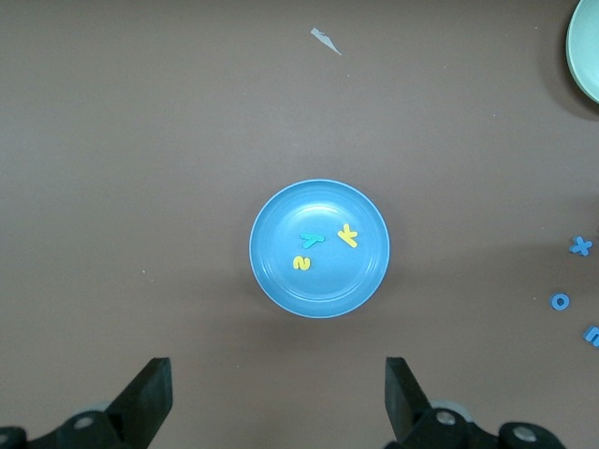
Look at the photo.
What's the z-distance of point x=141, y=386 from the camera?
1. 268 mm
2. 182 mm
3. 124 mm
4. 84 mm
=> 3
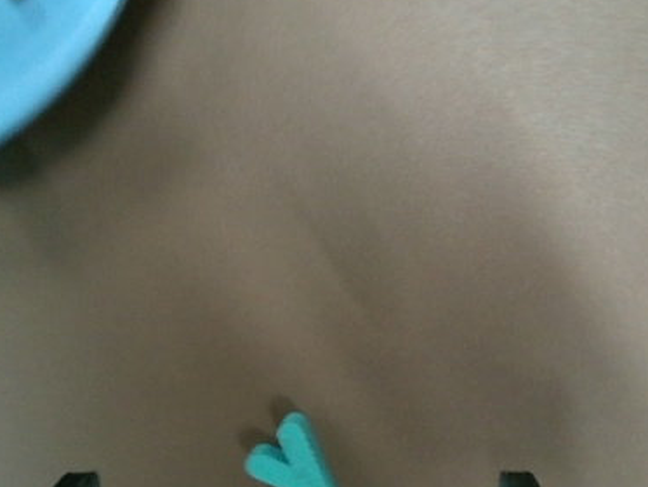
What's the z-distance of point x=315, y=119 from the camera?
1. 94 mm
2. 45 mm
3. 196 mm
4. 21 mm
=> 3
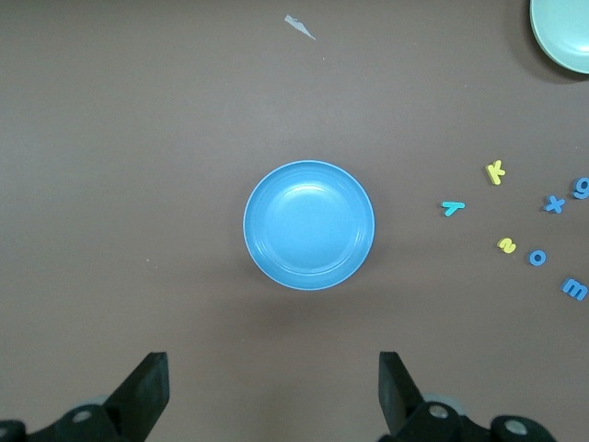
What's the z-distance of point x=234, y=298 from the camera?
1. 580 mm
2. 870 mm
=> 1
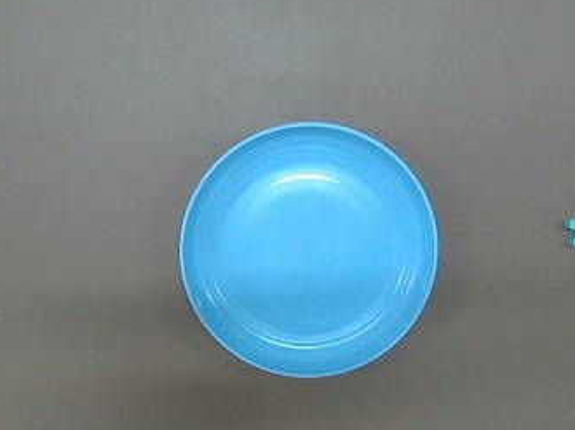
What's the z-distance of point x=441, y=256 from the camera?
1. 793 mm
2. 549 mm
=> 2
